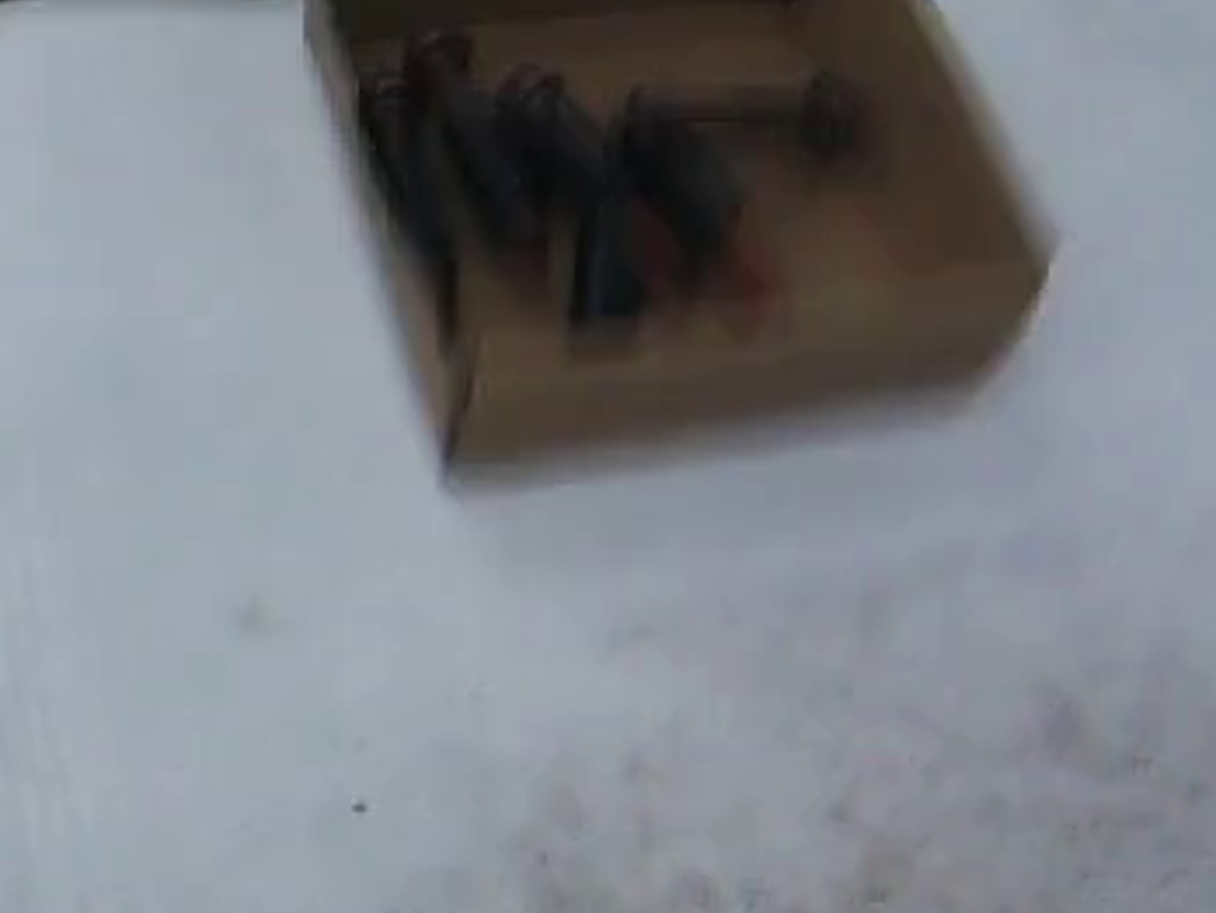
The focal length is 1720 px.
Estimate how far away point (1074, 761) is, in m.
0.425
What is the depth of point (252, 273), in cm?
47.0
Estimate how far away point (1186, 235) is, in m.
0.509
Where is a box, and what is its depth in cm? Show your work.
Location: (757, 371)
Edge pixels: (378, 202), (975, 97)
Size in pixels = √((975 - 378)² + (202 - 97)²) = 606 px
True size ≈ 16.1 cm
Depth = focal length × true size / size in pixels = 1720 × 16.1 / 606 = 45.7 cm
